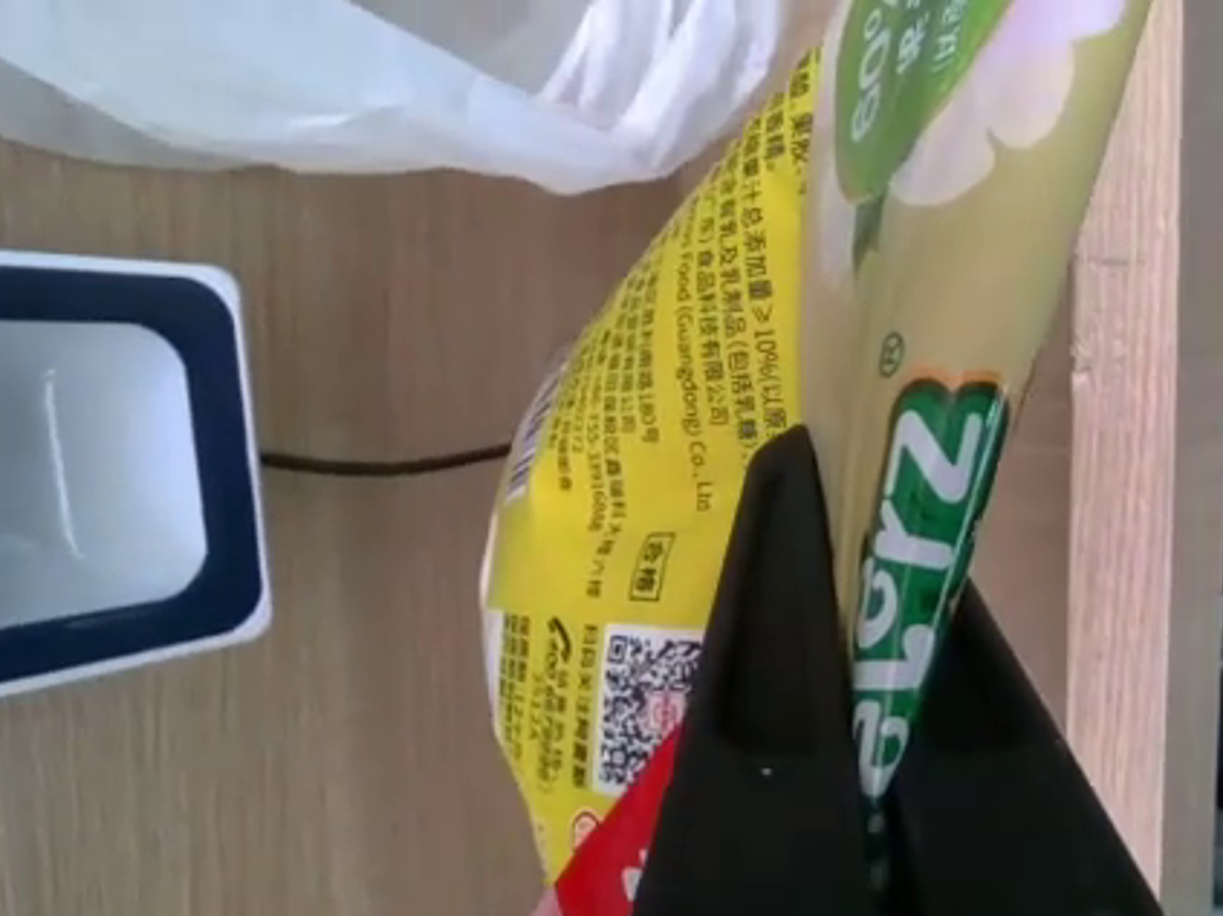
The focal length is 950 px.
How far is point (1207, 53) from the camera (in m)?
0.24
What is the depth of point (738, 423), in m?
0.11
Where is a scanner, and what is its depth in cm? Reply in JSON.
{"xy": [18, 475], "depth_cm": 19.5}
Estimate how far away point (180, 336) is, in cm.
21.6
